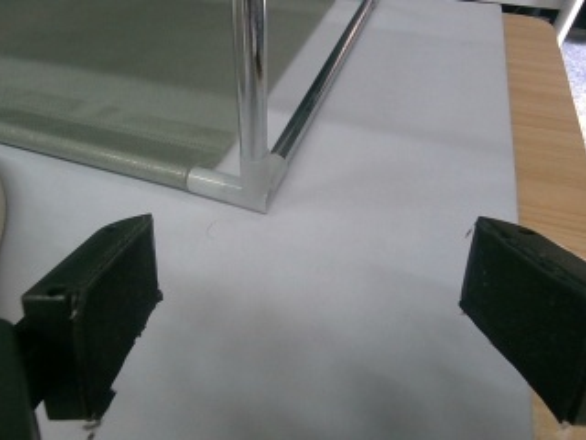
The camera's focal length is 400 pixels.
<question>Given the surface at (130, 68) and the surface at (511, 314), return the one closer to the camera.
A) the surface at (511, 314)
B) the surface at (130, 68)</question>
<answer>A</answer>
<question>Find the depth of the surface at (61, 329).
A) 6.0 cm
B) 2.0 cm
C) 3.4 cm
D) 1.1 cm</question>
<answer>A</answer>
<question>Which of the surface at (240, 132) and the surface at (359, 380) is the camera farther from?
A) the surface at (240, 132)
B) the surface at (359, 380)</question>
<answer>A</answer>
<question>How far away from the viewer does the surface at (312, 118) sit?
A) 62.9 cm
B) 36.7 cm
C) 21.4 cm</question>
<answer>C</answer>
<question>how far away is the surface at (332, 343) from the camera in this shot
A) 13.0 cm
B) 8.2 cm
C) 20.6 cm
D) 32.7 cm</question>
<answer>A</answer>
